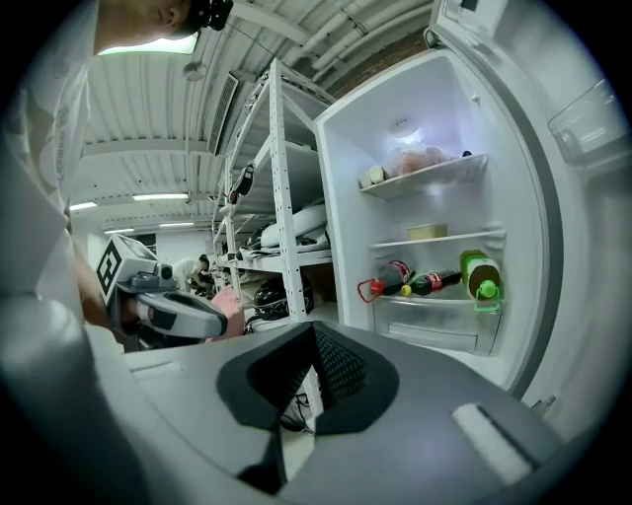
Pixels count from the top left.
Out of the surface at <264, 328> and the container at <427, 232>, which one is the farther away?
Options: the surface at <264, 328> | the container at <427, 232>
the surface at <264, 328>
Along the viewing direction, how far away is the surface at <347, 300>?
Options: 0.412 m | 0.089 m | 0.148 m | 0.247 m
0.412 m
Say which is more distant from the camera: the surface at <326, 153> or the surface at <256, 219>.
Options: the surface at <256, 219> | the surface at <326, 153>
the surface at <256, 219>
